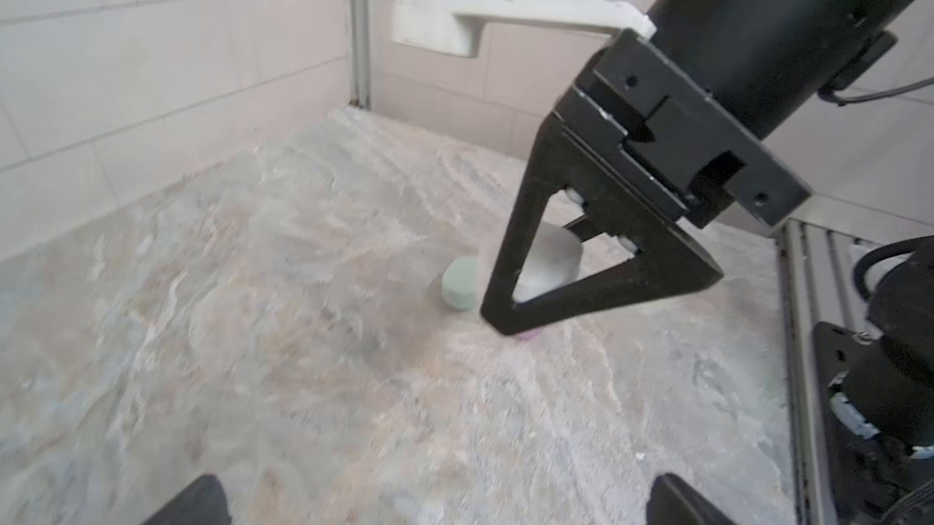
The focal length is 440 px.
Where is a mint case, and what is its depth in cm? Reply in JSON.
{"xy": [458, 287], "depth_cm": 43.5}
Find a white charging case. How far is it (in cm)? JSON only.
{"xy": [551, 263], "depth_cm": 17.8}
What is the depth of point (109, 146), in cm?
53.0
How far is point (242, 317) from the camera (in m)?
0.41
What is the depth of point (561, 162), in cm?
14.6
